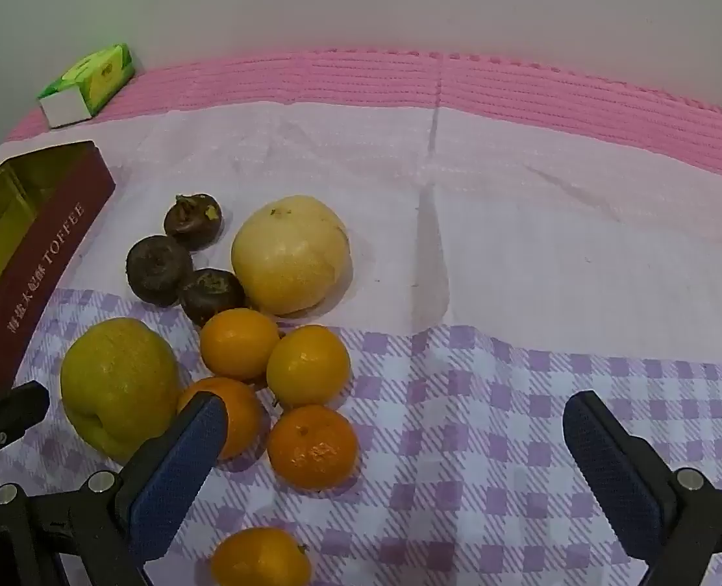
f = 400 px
Straight-line distance, the pink mat at 463,85 to the checked cloth at 528,444: 0.35 m.
Straight-line distance, the pale yellow pear at 290,254 to the spot at 510,285: 0.13 m.
Straight-line distance, the green pear at 118,387 to the spot at 473,463: 0.15 m.
Straight-line distance, the spot at 176,180 to the spot at 393,350: 0.23 m.
Straight-line distance, the spot at 351,79 to the spot at 451,75: 0.11 m.
Behind the green pear at 118,387, at a greater camera distance, sits the pale yellow pear at 290,254, by 0.05 m.
The depth of the pink mat at 463,85 exceeds that of the spot at 473,463 by 0.22 m.
Of the spot at 510,285 and the checked cloth at 528,444, nearest the camera position is the checked cloth at 528,444.
